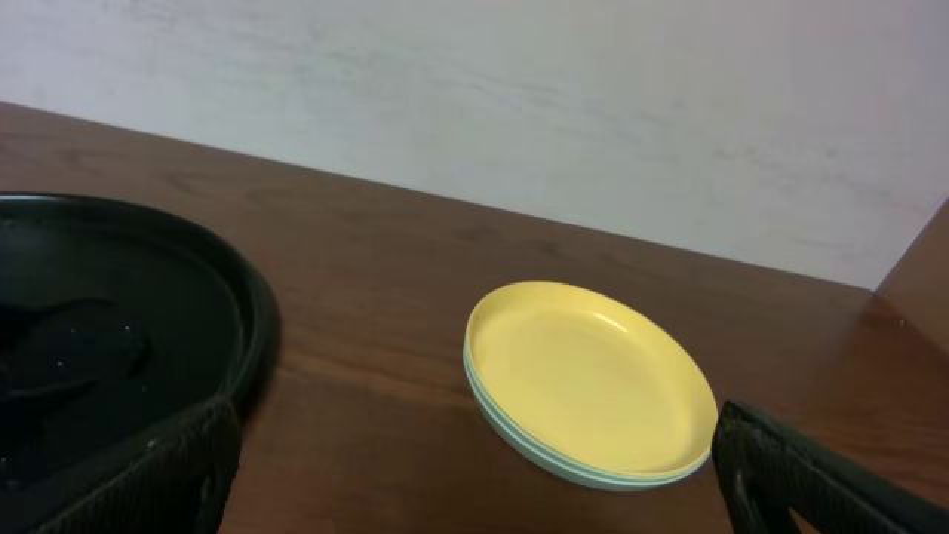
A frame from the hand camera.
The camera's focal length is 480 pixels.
Operator check: the yellow plate seen at (587, 376) left or right of TCP?

Right.

how much further does the gripper need to advance to be level with the yellow plate seen at (587, 376)

8.9 inches.

